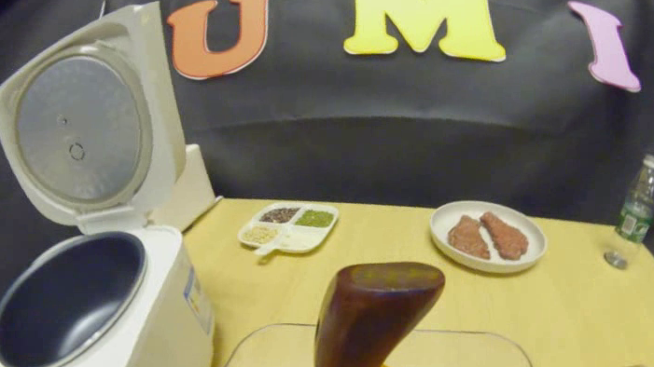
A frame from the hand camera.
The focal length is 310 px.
### If I drew a straight line from the wooden spoon at x=368, y=325 to the desk at x=584, y=306, how long would it be? [cm]
41.3 centimetres

### How far is pixel x=249, y=45 away from pixel x=300, y=289? [cm]
64.2 centimetres

### Report the depth value at the wooden spoon at x=368, y=325. [cm]
7.1 centimetres

### Which is the far one, the desk at x=584, y=306 or pixel x=192, y=120?
pixel x=192, y=120

### Tell me how far it is between pixel x=488, y=88 and pixel x=172, y=202. [cm]
70.8 centimetres

### Can you estimate how far pixel x=192, y=120 is from pixel x=364, y=354? [cm]
81.2 centimetres

### quick check: pixel x=364, y=354 or pixel x=488, y=88 closer to cam?
pixel x=364, y=354

